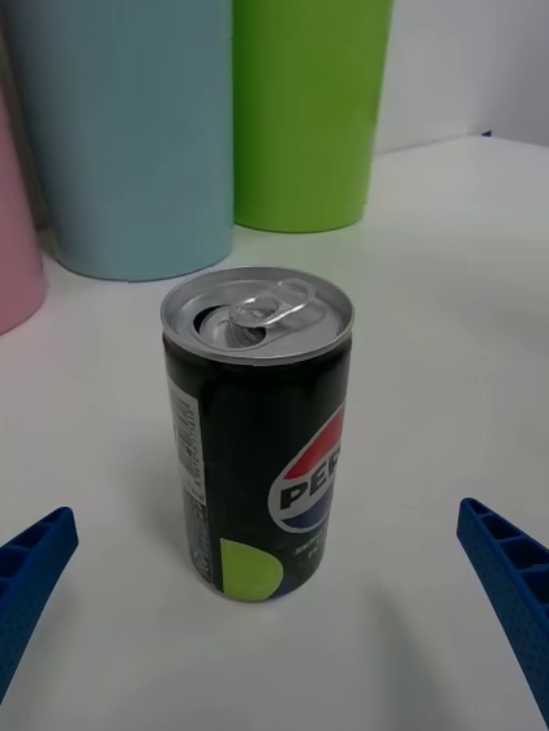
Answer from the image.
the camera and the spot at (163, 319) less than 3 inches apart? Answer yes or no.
No
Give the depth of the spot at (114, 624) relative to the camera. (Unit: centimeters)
Approx. 16.9 centimeters
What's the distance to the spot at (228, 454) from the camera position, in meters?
Approx. 0.137 meters
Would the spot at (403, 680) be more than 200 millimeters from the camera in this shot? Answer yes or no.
No
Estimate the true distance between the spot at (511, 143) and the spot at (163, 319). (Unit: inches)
Approx. 33.8 inches
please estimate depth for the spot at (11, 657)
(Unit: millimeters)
Approx. 106 millimeters
